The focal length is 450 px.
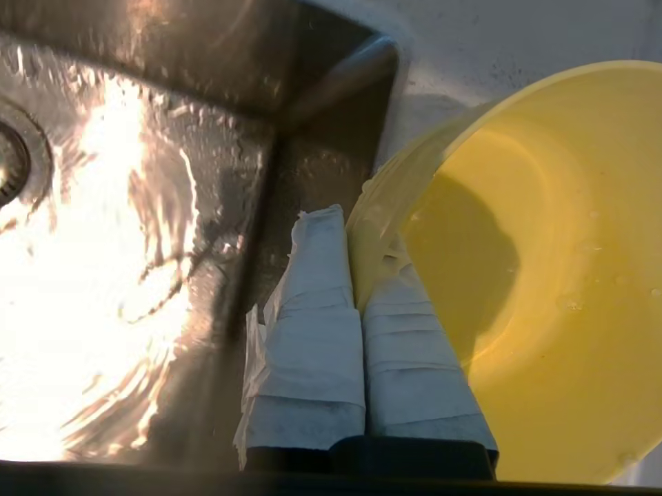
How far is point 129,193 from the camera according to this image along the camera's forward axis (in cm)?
40.1

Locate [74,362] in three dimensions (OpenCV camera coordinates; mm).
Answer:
(-227, 102, 380)

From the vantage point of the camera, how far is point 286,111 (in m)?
0.397

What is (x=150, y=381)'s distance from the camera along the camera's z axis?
400 millimetres

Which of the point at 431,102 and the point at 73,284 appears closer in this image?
the point at 431,102

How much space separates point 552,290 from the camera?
18.6 cm

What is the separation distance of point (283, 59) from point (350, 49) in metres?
0.057

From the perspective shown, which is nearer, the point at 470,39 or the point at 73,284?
the point at 470,39

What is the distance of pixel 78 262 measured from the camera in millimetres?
385

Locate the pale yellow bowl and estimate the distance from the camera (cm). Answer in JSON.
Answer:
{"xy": [585, 276], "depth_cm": 18.2}

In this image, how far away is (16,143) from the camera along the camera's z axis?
0.369m

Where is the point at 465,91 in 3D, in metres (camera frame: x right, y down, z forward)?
(0.080, -0.094, 0.272)

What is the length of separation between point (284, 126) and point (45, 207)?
0.226m

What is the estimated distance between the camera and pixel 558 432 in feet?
0.572

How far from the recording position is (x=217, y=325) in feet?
1.385

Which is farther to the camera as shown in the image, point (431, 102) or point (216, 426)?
point (216, 426)

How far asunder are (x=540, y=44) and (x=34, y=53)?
15.71 inches

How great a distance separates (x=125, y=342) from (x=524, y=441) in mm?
342
